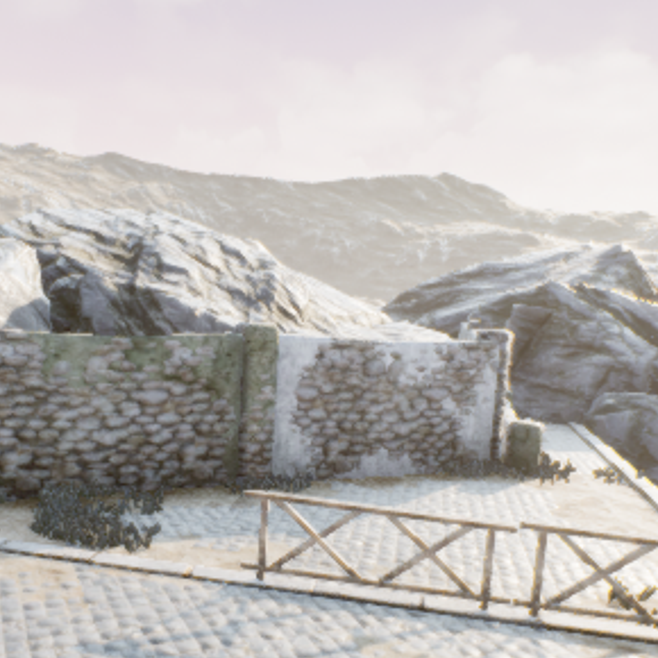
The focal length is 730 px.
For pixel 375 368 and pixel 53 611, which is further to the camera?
pixel 375 368

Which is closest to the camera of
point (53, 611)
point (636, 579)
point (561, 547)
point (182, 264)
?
point (53, 611)

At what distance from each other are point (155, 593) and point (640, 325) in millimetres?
21877

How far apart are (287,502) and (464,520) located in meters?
2.27

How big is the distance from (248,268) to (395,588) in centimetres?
1643

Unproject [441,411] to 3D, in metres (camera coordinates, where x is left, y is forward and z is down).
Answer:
(-2.44, 16.39, 1.92)

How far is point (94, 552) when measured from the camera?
9.93 metres

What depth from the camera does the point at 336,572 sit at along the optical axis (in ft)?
30.9

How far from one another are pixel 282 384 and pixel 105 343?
3.62 metres

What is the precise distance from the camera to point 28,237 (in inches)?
813

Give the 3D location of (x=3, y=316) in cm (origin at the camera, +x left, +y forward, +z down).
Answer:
(688, 1477, -22)

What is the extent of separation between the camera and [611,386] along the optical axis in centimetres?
2419

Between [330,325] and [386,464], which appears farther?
[330,325]

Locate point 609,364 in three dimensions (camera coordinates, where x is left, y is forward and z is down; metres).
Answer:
(-8.93, 24.36, 1.27)

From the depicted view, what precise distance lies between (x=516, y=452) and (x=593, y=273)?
56.5 feet

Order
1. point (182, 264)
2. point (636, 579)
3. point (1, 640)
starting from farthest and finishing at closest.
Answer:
point (182, 264) → point (636, 579) → point (1, 640)

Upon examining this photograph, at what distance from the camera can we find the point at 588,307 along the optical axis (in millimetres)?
26371

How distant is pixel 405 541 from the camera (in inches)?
459

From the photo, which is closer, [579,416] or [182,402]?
[182,402]

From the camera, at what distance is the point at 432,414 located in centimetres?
1627

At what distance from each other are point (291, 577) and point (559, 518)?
6113 millimetres

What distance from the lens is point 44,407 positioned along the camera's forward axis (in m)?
12.4

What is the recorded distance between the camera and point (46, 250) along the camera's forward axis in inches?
775
